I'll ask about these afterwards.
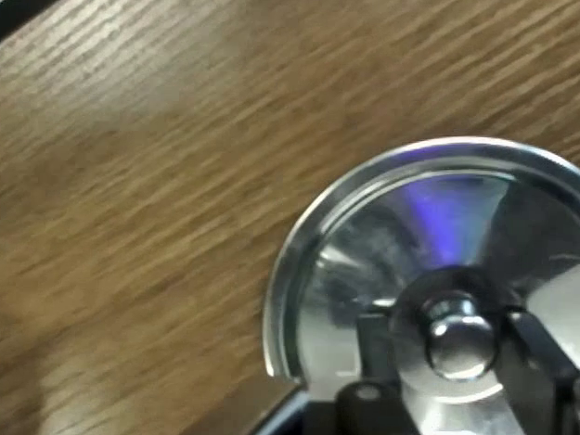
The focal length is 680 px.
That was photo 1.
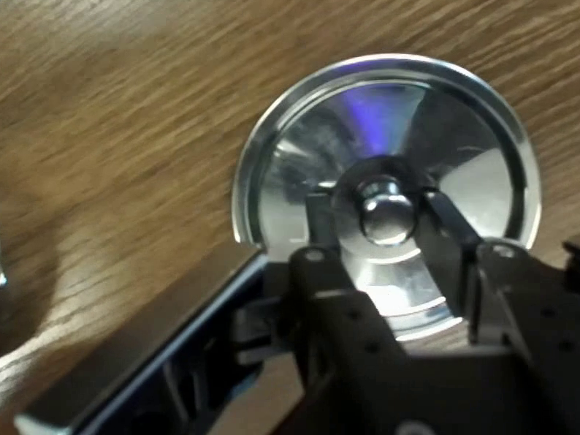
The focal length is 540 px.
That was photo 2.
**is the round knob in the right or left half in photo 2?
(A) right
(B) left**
(A)

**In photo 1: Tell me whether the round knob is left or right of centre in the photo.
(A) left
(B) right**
(B)

